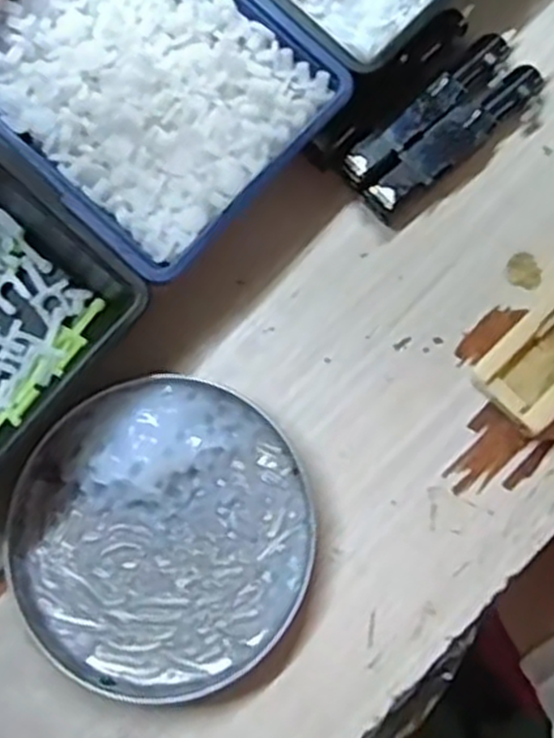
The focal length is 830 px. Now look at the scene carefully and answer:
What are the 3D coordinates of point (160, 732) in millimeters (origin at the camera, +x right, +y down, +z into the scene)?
(-54, 168, 412)

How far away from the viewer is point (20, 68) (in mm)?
397

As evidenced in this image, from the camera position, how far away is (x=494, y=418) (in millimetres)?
423

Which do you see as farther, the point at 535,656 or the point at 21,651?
the point at 535,656

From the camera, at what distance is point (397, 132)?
43.4cm

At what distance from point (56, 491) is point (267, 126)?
21.4cm

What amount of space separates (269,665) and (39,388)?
0.580ft

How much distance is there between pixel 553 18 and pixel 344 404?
0.809 ft

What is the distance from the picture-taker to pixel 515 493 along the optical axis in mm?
417

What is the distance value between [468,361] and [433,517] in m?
0.081

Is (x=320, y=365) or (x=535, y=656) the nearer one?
(x=320, y=365)

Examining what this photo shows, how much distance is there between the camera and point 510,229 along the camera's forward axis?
0.441 meters

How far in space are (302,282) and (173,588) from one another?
16.7 centimetres

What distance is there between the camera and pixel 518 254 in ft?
1.440

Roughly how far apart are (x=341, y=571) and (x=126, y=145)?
0.235 metres

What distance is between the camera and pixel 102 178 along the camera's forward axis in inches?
16.02

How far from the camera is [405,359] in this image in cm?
43.2

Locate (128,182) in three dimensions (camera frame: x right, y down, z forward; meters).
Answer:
(-0.074, -0.093, 0.407)

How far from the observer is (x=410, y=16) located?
42.5 centimetres

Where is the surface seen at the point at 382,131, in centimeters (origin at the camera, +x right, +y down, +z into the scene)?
(5.7, -12.9, 43.7)

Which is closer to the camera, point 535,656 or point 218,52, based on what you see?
point 218,52
